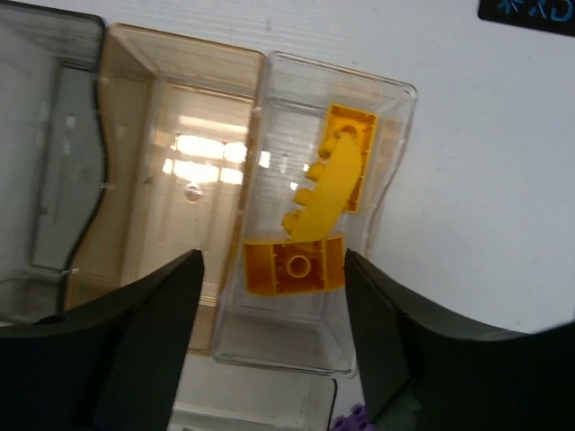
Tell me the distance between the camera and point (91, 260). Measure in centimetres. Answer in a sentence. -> The distance from the camera to point (91, 260) is 19.4 centimeters.
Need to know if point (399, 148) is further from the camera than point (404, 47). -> No
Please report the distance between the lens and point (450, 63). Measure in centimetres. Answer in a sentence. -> The photo places point (450, 63) at a depth of 24.2 centimeters.
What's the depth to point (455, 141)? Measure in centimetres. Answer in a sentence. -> The scene depth at point (455, 141) is 24.6 centimeters.
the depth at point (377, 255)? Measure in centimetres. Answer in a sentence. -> The distance from the camera to point (377, 255) is 25.1 centimeters.
